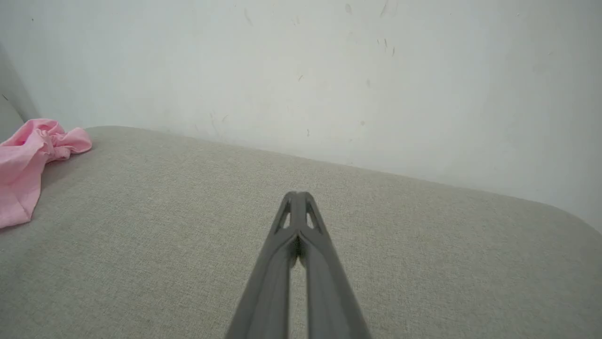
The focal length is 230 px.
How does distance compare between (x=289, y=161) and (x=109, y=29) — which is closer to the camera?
(x=289, y=161)

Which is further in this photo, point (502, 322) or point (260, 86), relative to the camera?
point (260, 86)

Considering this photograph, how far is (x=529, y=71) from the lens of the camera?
1.300 ft

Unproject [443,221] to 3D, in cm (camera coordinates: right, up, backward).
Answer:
(20.5, -7.6, -32.5)

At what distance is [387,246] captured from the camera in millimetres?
276

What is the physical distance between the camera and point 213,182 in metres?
0.350

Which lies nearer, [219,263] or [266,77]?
[219,263]

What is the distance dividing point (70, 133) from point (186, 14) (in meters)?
0.327

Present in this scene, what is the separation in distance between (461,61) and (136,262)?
0.580 metres

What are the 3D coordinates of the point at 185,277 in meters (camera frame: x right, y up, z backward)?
(-0.111, -0.107, -0.224)

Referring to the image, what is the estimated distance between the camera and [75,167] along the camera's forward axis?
0.368 metres

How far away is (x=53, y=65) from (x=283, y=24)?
0.727 metres

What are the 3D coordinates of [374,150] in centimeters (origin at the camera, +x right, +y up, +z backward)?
(18.1, 4.3, -55.8)

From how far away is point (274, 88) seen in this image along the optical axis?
534mm

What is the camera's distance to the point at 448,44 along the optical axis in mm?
407

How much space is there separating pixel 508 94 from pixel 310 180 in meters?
0.415

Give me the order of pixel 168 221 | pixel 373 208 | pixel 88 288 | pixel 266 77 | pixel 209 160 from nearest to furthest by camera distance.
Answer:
pixel 88 288 → pixel 168 221 → pixel 373 208 → pixel 209 160 → pixel 266 77

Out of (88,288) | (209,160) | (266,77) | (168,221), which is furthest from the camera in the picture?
(266,77)

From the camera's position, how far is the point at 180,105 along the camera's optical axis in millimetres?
624

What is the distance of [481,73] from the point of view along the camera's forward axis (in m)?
0.419

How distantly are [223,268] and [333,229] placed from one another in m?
0.133

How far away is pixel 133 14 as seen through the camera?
515mm

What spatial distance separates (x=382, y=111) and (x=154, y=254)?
476 millimetres
